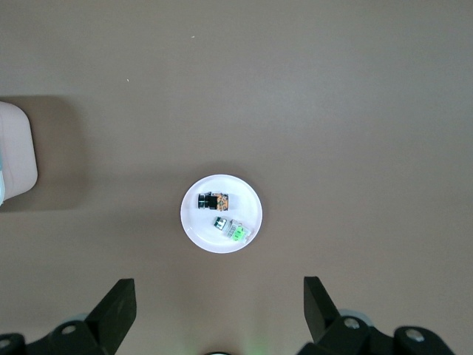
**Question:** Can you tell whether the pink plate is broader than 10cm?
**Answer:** yes

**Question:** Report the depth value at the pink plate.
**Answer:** roughly 65.9cm

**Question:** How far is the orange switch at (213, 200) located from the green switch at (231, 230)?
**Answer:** roughly 7.9cm

